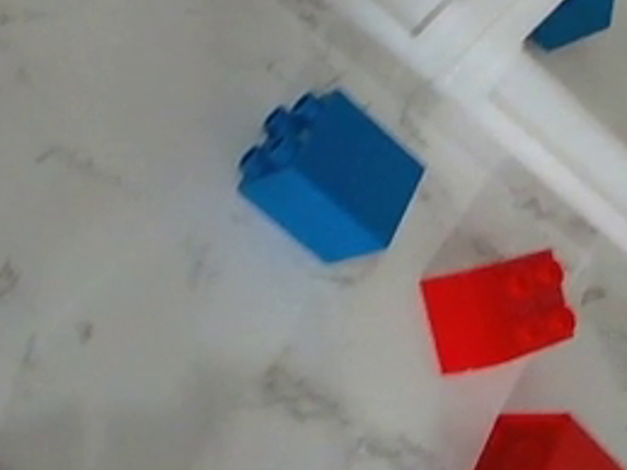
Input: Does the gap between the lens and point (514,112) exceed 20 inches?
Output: nope
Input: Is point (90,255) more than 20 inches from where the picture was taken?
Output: nope
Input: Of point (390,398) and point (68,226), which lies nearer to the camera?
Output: point (68,226)
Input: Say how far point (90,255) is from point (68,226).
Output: 0.4 inches
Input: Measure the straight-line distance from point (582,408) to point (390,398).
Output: 3.5 inches
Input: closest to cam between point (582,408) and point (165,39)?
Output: point (165,39)
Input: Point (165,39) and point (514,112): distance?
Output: 4.5 inches
